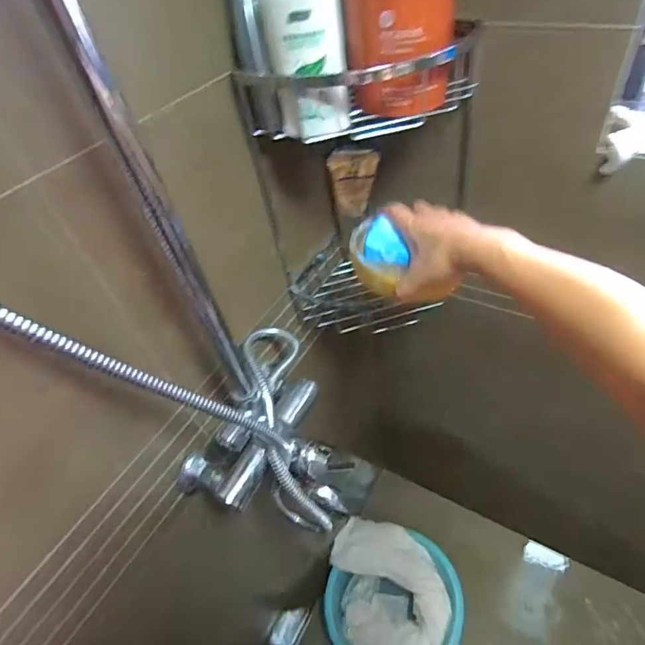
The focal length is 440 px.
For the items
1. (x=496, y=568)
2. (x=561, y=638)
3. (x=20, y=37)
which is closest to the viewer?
(x=20, y=37)

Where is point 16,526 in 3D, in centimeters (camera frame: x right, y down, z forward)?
(-32.0, 21.4, 49.8)

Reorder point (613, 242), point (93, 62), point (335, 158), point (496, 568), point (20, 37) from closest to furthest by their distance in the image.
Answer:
1. point (93, 62)
2. point (20, 37)
3. point (613, 242)
4. point (335, 158)
5. point (496, 568)

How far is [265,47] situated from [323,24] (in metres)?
0.064

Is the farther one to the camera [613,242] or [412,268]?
[613,242]

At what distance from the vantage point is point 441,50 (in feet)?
1.416

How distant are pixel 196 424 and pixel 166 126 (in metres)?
0.360

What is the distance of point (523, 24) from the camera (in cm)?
44.8

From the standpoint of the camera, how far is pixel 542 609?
48.50 inches

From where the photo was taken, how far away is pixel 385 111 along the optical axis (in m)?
0.479

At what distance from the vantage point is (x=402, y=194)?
66.5 centimetres

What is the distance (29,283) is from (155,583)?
53.3 cm

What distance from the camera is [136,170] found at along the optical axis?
0.319 metres

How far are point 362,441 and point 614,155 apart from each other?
0.907 m

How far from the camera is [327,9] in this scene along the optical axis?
0.386 m

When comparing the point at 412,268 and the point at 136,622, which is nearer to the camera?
the point at 412,268

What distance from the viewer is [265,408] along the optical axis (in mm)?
541

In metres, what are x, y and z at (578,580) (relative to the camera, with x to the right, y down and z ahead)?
(0.724, 0.728, 1.213)

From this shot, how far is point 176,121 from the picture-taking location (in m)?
0.404

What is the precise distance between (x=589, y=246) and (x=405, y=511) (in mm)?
1220

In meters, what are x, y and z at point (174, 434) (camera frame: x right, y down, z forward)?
(-0.178, 0.136, 0.560)

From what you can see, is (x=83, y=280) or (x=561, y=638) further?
(x=561, y=638)

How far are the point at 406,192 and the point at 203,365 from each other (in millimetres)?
384
